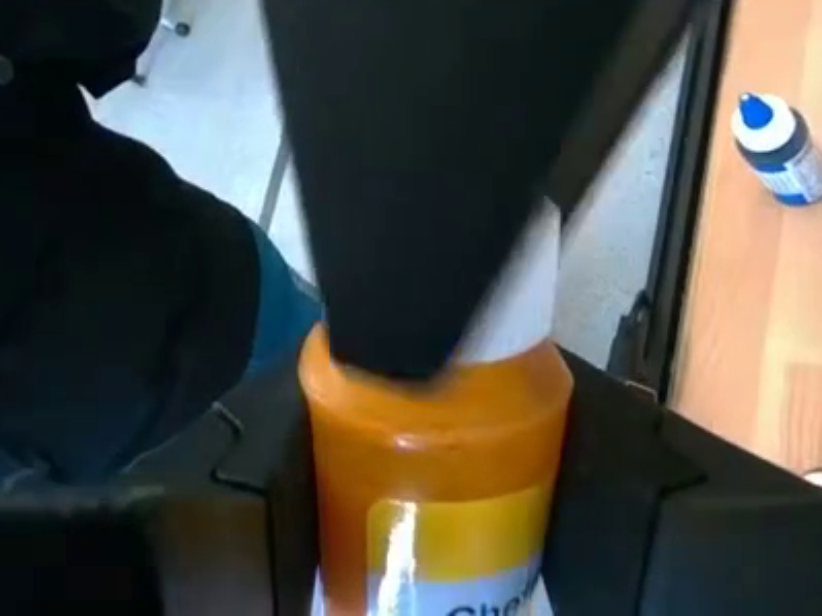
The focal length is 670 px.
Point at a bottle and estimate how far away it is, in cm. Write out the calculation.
Position in the image: (437, 454)
Endpoints: (312, 427), (566, 407)
Span in the image = sqrt((566 - 312)^2 + (427 - 407)^2) = 255 px
True span: about 2.8 cm
Distance = focal length * true span / span in the image = 670 * 2.8 / 255 = 7.4 cm
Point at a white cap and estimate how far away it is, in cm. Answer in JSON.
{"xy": [516, 316], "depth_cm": 6.9}
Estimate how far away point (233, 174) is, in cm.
252.8
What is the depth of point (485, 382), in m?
0.069
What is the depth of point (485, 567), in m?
0.073
